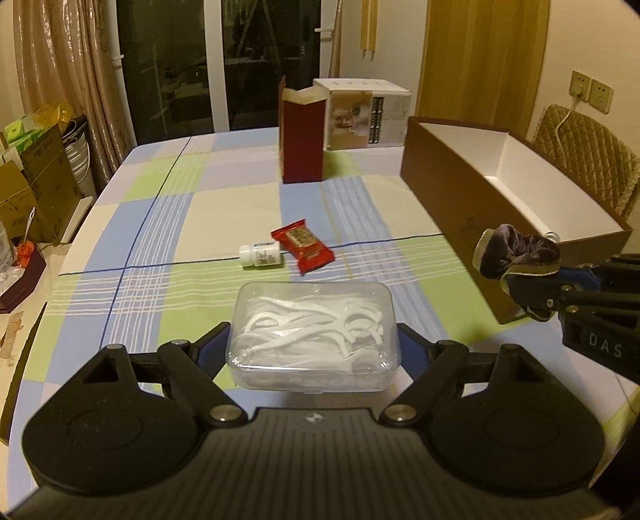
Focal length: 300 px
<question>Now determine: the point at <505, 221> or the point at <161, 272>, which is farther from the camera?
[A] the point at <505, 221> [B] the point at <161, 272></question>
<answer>[B]</answer>
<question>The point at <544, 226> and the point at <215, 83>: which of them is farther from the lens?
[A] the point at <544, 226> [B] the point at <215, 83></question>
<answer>[B]</answer>
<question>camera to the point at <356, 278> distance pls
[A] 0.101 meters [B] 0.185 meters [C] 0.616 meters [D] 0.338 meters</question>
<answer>[D]</answer>
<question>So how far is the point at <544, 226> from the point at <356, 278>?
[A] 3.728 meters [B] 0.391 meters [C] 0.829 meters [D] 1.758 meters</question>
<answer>[B]</answer>
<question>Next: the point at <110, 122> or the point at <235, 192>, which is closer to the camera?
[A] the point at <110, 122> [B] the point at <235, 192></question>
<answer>[B]</answer>
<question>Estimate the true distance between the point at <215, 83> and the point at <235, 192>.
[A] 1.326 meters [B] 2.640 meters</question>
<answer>[A]</answer>
